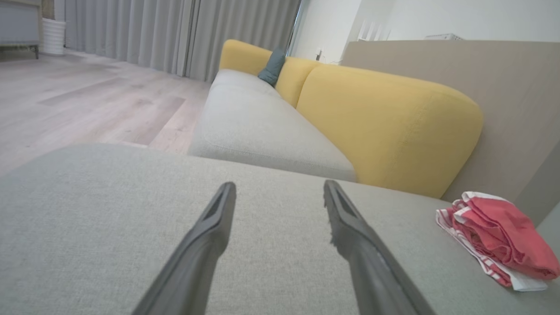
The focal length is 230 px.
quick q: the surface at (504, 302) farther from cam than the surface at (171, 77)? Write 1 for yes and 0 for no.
0
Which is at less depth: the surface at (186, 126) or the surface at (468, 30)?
the surface at (468, 30)
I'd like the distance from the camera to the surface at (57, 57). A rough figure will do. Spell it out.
eight feet
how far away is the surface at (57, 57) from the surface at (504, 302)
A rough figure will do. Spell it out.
twelve feet
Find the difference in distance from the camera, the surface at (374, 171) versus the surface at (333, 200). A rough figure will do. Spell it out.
two feet
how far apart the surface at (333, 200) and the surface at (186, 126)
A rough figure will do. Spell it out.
six feet
